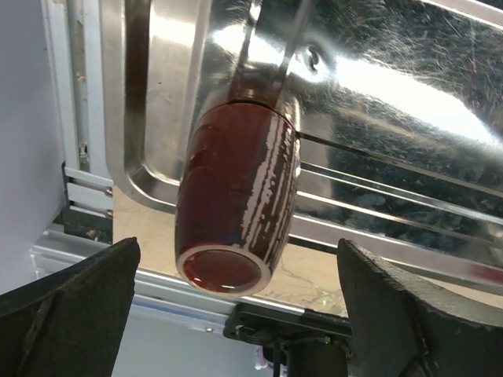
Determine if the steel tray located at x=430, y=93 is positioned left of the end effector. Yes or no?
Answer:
No
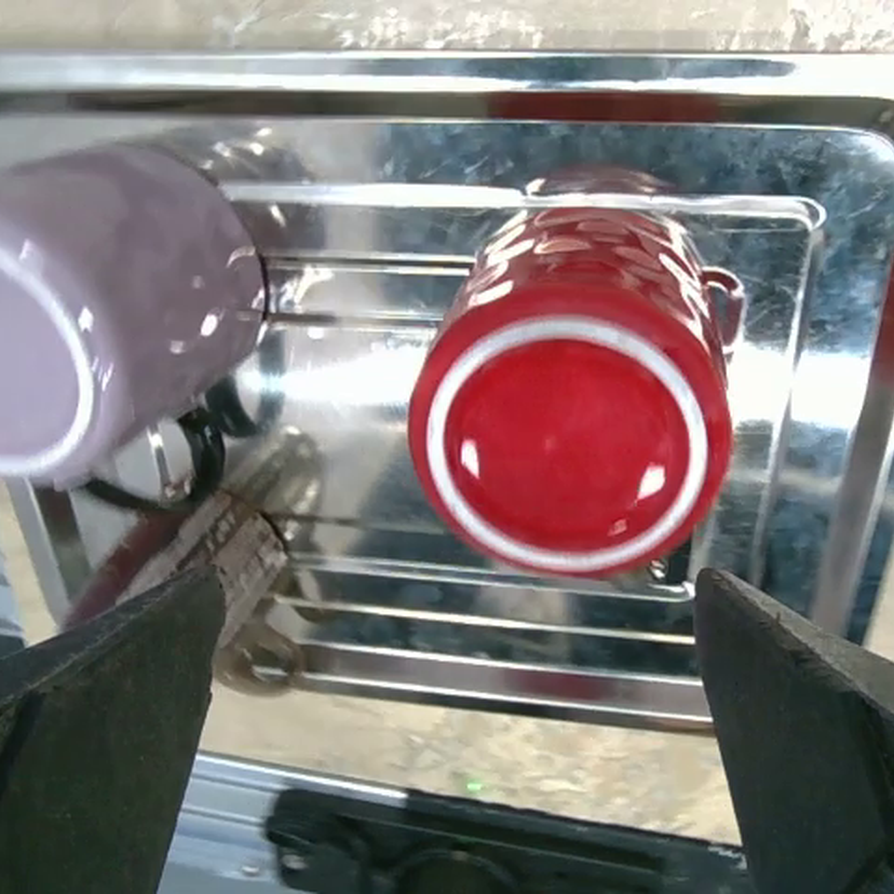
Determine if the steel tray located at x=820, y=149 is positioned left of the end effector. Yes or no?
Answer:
No
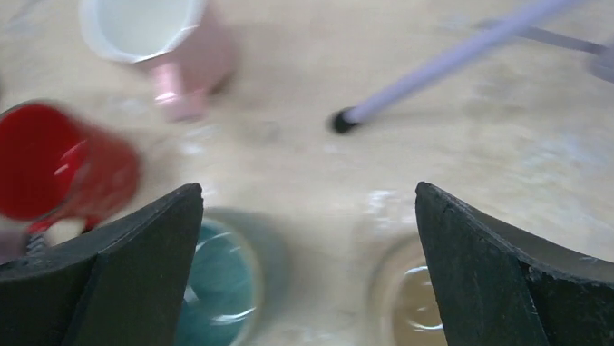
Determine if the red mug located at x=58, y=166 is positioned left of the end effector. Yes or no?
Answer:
Yes
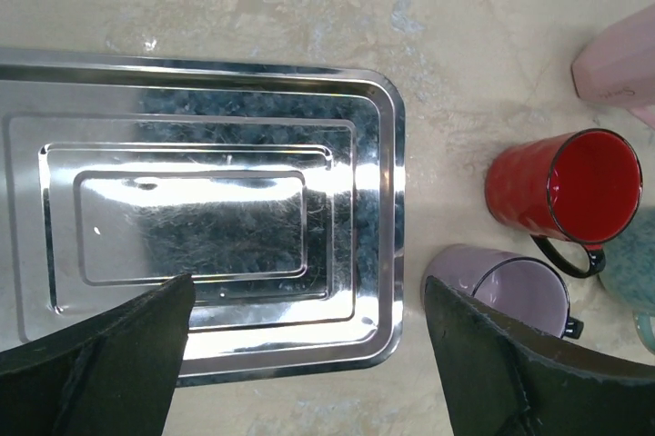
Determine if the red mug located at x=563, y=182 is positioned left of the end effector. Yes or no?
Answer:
No
